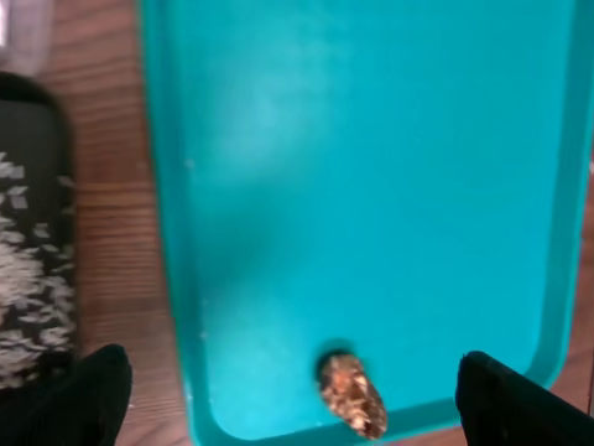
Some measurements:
The black tray @ (36, 124) lies at roughly 21.2 centimetres from the camera.
Point (15, 133) is at a depth of 21.0 centimetres.
Comparing point (420, 359) and point (90, 72), the smaller distance from the camera belongs to point (90, 72).
The picture puts point (556, 98) at a depth of 29.6 centimetres.
